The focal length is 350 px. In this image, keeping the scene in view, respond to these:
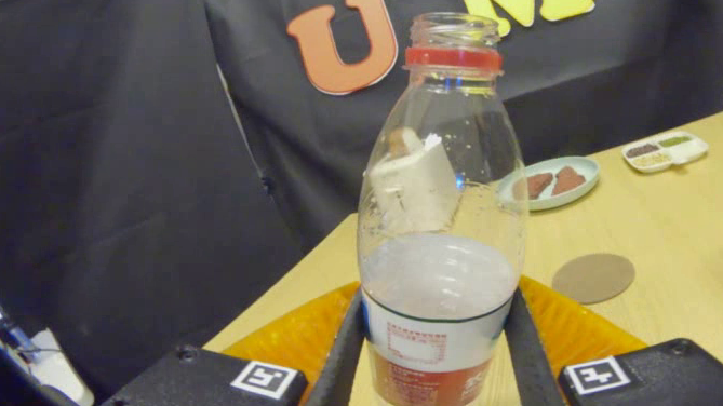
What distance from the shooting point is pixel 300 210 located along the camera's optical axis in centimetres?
109.4

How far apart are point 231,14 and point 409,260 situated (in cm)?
115.2

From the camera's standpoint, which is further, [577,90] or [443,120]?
[577,90]

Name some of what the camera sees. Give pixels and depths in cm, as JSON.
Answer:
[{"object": "bottle", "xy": [441, 219], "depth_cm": 9.7}]

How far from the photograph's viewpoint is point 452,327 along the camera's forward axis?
0.104 metres

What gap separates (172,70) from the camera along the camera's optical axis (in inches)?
33.28

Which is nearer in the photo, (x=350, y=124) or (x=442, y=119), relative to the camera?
(x=442, y=119)

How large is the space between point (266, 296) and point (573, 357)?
611 mm

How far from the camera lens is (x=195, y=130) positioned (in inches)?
35.38

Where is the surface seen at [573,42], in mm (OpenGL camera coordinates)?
(512, 439, -647)

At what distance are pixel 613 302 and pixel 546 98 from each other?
64.8cm

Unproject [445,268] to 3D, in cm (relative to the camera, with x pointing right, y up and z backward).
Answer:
(2.4, -2.3, -10.0)

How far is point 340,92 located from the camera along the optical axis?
91.7 cm

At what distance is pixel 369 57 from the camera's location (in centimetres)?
85.4

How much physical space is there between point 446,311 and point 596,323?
0.050 meters

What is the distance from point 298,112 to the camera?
97.0 centimetres

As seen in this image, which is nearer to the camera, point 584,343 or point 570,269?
point 584,343

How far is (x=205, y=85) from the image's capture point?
3.046 feet
